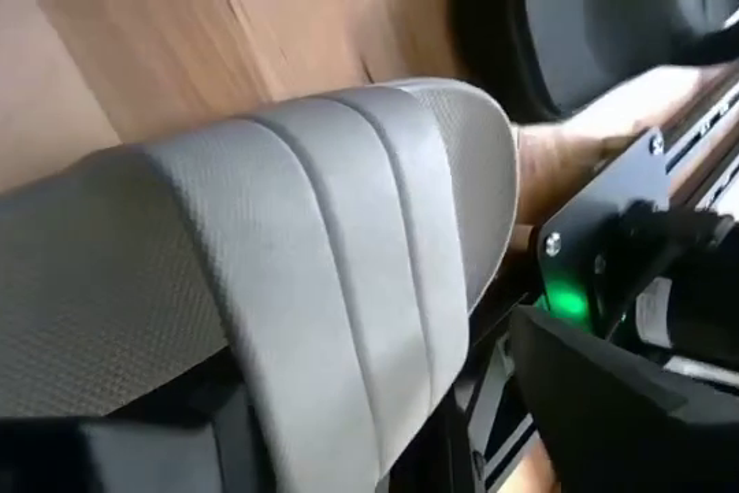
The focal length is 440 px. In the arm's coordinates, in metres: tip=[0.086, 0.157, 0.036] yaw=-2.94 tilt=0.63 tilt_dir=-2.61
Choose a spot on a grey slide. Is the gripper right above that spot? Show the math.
Grey slide: at (289, 234)
Going straight down, the gripper lands at: (414, 322)
Gap right in the image ≈ -0.038 m
Gap up in the image ≈ 0.026 m
Image right, in the arm's axes = (cos(yaw), sin(yaw)) = (cos(-2.94), sin(-2.94)) = (-0.980, -0.200)
Image up, in the arm's axes = (-sin(yaw), cos(yaw)) = (0.200, -0.980)
Move = gap right · image right + gap up · image up = -0.038 · (-0.980, -0.200) + 0.026 · (0.200, -0.980) = (0.042, -0.018) m
Goal = tip + move = (0.086, 0.157) + (0.042, -0.018) = (0.128, 0.139) m
Length of the move = √(0.042² + (-0.018)²) = 0.046 m
Lined up (within 0.02 m)? 0.046 ≥ 0.02, so no
